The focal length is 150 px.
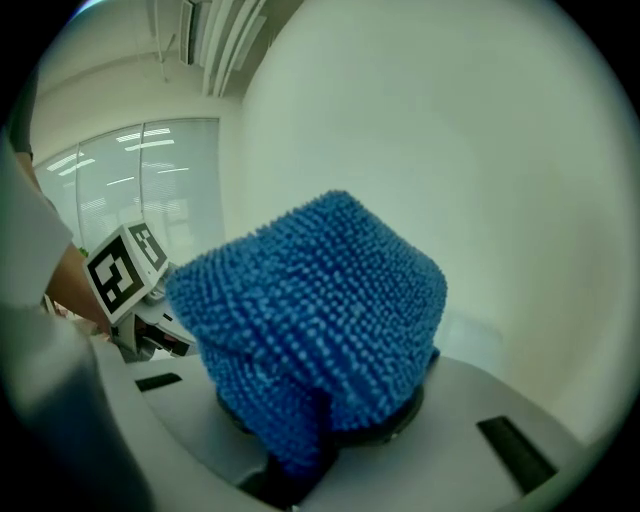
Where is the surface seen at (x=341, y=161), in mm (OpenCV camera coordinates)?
(66, -311, 449)

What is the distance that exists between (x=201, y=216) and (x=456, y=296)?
233.4 centimetres

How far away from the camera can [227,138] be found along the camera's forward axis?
5.116 feet

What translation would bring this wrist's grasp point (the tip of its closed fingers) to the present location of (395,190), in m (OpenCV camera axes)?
(0.191, -0.216, 0.231)

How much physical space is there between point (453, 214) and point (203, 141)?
2.58 meters

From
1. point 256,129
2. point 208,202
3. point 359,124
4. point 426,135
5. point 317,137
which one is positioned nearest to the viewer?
point 426,135

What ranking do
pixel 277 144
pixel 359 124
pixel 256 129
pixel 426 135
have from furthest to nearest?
1. pixel 256 129
2. pixel 277 144
3. pixel 359 124
4. pixel 426 135

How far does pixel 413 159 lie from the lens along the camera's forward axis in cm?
28.2

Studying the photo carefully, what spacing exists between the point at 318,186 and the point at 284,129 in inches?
18.90

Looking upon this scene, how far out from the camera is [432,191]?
0.27m

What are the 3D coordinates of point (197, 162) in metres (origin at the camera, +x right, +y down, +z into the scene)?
(-1.597, -1.201, 1.433)

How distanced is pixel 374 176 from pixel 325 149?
0.25 meters

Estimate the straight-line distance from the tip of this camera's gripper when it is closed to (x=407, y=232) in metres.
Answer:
0.34

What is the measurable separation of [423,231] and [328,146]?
43.2cm

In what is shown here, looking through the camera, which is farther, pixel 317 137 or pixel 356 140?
pixel 317 137

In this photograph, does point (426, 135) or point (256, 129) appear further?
point (256, 129)

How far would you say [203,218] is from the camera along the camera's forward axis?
63.50 inches

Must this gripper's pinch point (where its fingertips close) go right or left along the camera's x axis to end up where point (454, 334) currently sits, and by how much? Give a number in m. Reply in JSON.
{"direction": "right", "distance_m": 0.300}

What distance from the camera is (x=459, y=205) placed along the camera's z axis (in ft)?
0.77

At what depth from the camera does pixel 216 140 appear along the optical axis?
4.895ft

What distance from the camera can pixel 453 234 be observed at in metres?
0.26

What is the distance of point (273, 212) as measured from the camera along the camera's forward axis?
89.2 cm

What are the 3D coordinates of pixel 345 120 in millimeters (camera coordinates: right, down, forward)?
(77, -437, 389)

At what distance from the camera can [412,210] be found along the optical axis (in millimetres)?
318

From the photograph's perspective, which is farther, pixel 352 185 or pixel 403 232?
pixel 352 185

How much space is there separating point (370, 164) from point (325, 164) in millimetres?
201
